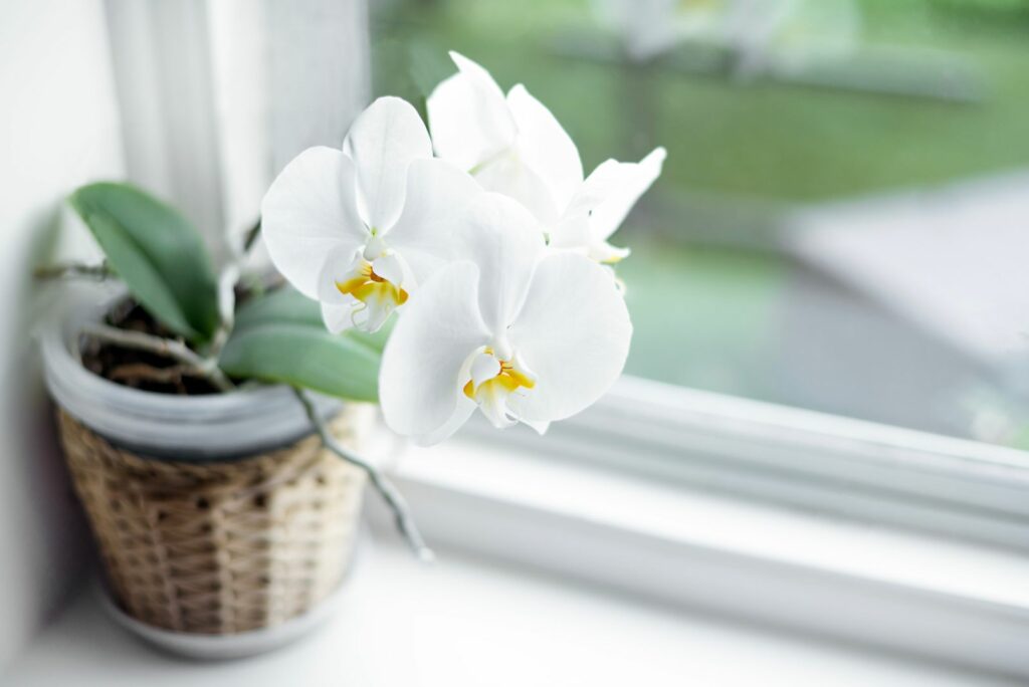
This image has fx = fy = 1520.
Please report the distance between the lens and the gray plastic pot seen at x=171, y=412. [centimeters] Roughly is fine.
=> ~63 centimeters
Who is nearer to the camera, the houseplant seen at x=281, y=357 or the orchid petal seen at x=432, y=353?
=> the orchid petal
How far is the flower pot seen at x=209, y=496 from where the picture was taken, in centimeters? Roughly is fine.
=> ~64 centimeters
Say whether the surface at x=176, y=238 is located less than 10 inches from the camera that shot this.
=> no
